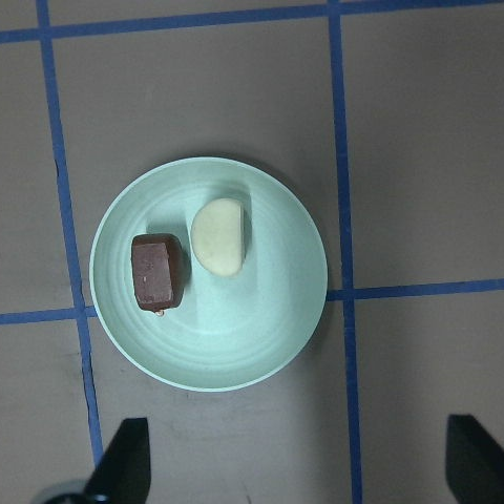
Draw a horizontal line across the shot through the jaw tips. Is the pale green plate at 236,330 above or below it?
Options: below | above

above

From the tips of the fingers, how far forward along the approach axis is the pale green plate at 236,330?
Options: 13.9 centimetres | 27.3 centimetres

27.3 centimetres

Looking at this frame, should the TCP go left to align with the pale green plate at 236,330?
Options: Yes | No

Yes

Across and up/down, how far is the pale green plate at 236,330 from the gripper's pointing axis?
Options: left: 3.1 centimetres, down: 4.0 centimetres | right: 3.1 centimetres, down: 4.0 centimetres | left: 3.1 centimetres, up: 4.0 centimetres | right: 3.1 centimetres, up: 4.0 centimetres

left: 3.1 centimetres, down: 4.0 centimetres

